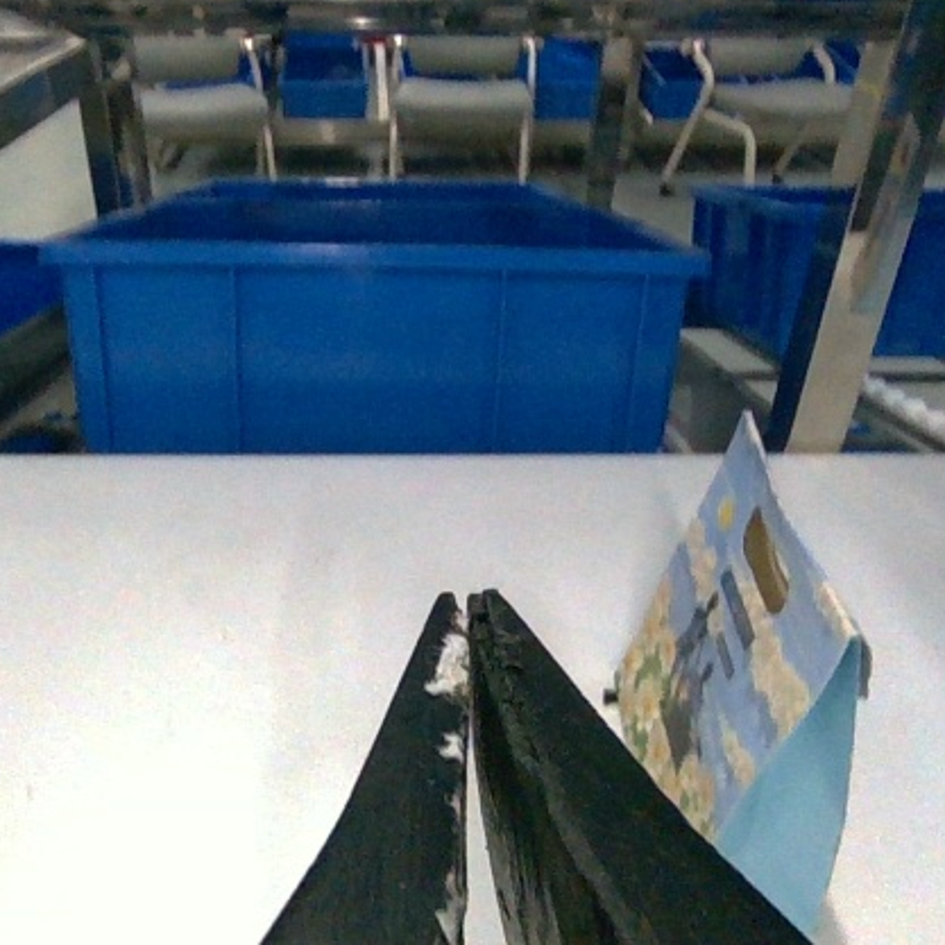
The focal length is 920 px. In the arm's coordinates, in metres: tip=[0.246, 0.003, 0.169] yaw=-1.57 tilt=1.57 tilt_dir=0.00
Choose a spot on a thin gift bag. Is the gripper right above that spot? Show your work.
Thin gift bag: pixel (748, 662)
Where the gripper would land: below the image
Offset right in the image ~ 0.117 m
Offset up in the image ~ 0.153 m
Image right, in the arm's axes = (cos(yaw), sin(yaw)) = (cos(-1.57), sin(-1.57)) = (0.001, -1.000)
Image up, in the arm's axes = (-sin(yaw), cos(yaw)) = (1.000, 0.001)
Move = offset right * image right + offset up * image up = 0.117 * (0.001, -1.000) + 0.153 * (1.000, 0.001) = (0.153, -0.117) m
Goal = tip + move = (0.246, 0.003) + (0.153, -0.117) = (0.399, -0.114) m
Length of the move = sqrt(0.153**2 + (-0.117)**2) = 0.193 m
Lined up (within 0.02 m)? 0.193 >= 0.02, so no
